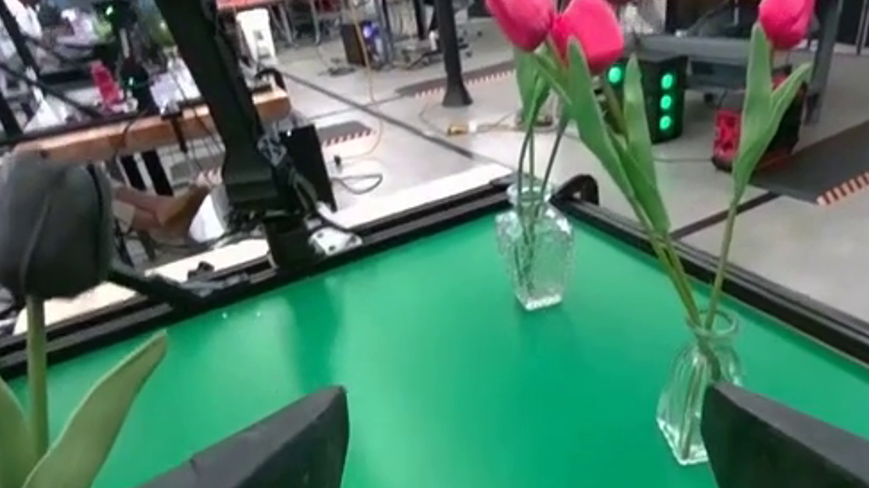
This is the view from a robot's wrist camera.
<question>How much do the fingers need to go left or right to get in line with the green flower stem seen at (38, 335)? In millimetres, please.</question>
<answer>155 mm left</answer>
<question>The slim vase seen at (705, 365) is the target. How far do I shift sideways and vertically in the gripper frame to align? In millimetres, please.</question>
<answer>150 mm right, 125 mm down</answer>
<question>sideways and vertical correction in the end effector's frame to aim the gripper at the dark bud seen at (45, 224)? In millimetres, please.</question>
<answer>139 mm left, 20 mm up</answer>
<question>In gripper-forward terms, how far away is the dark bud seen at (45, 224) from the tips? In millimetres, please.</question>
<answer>73 mm</answer>
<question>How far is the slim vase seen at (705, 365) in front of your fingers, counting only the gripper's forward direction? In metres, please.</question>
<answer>0.280 m</answer>
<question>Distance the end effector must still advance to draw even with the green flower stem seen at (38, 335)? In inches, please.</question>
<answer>3.1 in</answer>
